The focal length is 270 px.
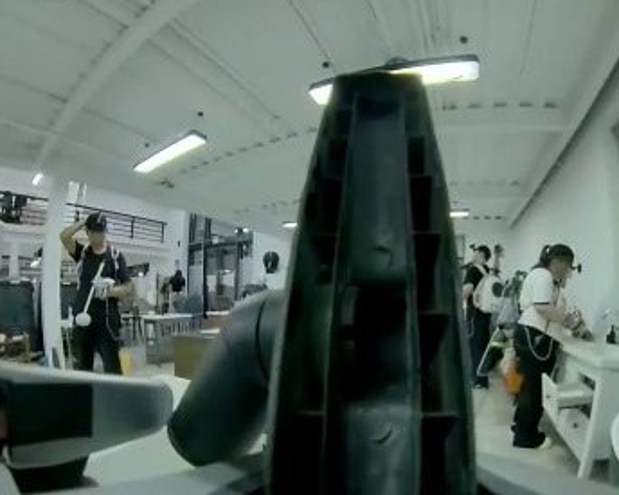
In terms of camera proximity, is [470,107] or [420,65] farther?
[470,107]

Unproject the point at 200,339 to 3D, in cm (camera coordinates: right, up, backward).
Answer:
(-94.8, -73.5, -223.8)

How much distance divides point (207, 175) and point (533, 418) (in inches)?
179.98

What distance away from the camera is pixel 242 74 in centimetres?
227.8

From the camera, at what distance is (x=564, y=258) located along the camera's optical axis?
138.4cm

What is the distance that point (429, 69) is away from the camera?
1590 mm

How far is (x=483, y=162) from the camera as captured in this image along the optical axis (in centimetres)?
328.0

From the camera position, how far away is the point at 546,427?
1307 mm

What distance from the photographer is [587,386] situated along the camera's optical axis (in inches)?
35.20

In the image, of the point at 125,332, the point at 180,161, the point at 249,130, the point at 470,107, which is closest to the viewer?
the point at 470,107

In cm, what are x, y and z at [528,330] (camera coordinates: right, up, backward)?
(142.7, -49.8, -136.1)

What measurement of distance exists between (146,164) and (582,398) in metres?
4.370

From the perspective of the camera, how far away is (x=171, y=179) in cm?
433.7

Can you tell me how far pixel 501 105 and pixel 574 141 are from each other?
3.116 feet

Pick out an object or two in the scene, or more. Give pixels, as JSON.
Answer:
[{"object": "ribbed black nozzle", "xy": [373, 335]}]

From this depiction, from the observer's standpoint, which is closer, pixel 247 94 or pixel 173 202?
pixel 247 94

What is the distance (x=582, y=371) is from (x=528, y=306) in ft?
1.862

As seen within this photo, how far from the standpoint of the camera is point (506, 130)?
2.163m
